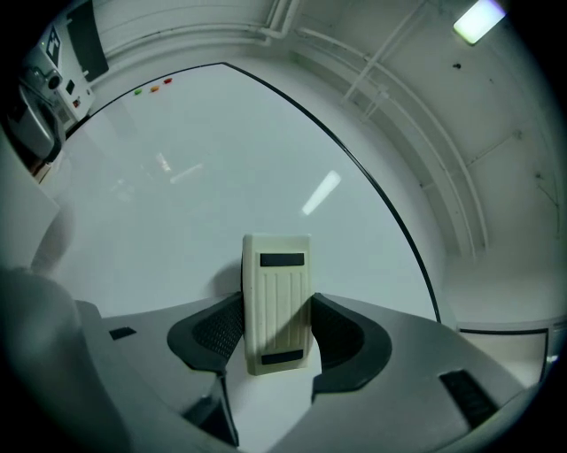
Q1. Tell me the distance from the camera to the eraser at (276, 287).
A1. Judging by eye, the eraser at (276, 287) is 9.4 cm from the camera.

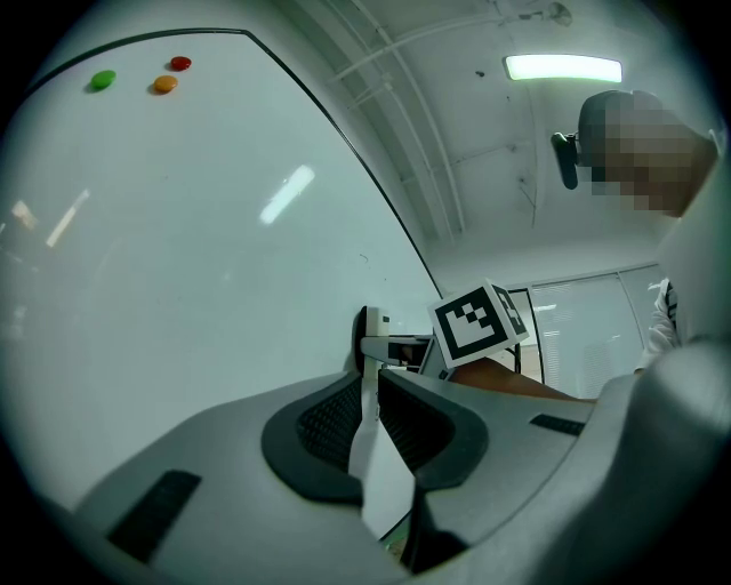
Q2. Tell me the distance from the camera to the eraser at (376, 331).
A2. Judging by eye, the eraser at (376, 331) is 25.1 cm from the camera.

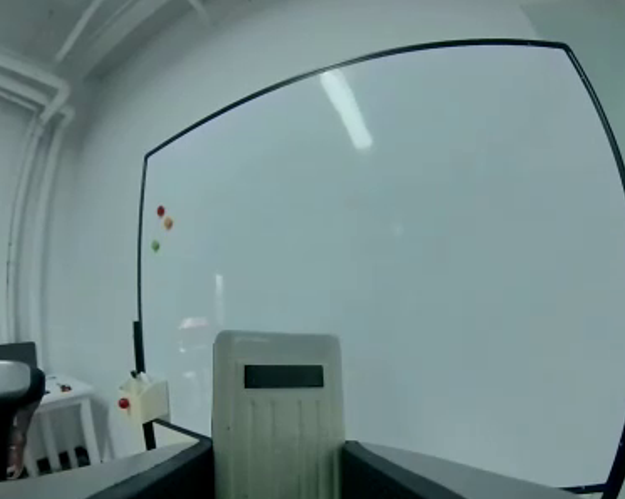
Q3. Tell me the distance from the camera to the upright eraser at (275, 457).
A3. Judging by eye, the upright eraser at (275, 457) is 7.4 cm from the camera.

